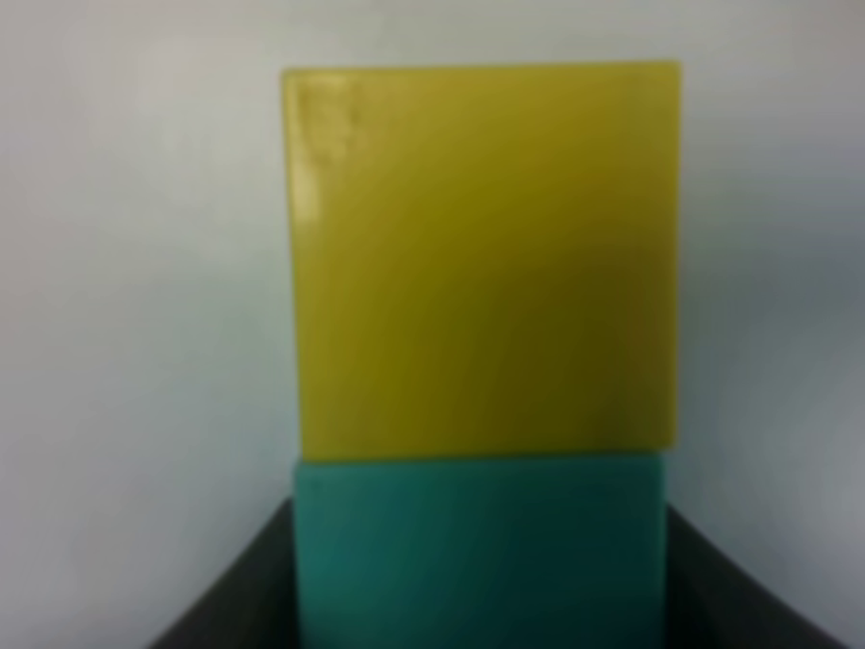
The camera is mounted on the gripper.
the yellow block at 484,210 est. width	0.04 m
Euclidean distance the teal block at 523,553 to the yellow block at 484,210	0.04 m
